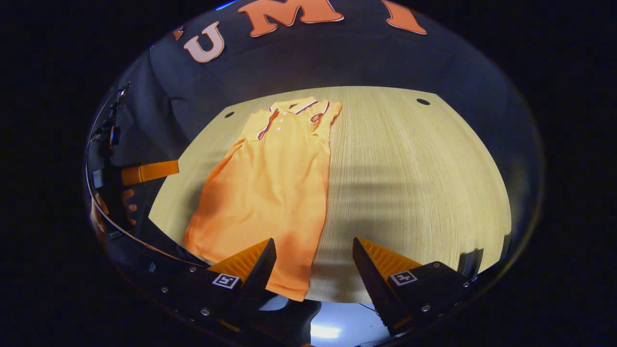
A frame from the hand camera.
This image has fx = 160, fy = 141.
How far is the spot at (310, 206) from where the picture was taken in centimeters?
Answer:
roughly 24.3 cm
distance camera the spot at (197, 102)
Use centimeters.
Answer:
roughly 60.5 cm
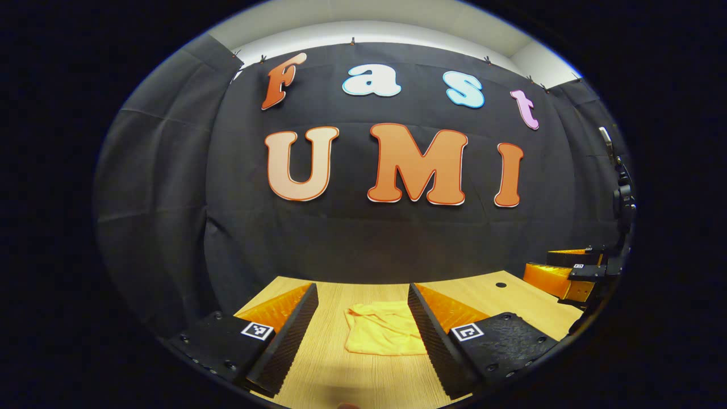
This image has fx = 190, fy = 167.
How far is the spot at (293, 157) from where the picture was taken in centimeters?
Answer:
roughly 62.0 cm
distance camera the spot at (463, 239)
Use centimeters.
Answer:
roughly 66.7 cm
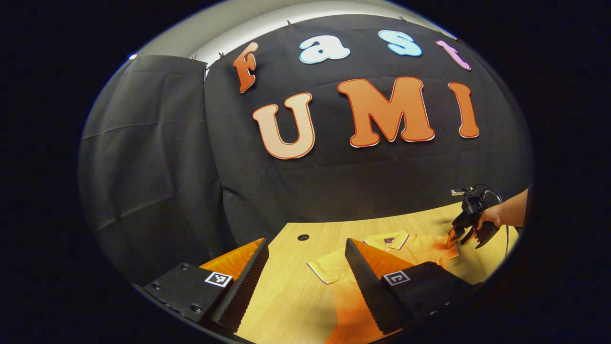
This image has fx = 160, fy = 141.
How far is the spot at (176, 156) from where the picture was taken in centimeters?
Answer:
roughly 52.0 cm
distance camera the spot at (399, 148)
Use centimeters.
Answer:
roughly 54.1 cm
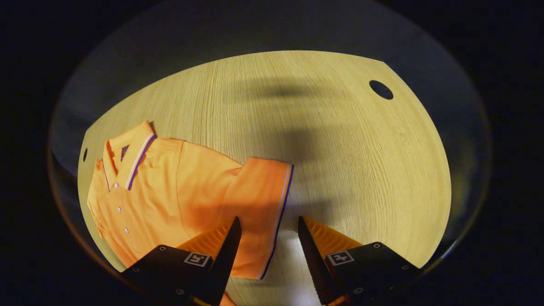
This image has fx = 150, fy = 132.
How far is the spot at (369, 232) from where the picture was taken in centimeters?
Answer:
roughly 12.1 cm
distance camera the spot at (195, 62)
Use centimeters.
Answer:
roughly 21.3 cm
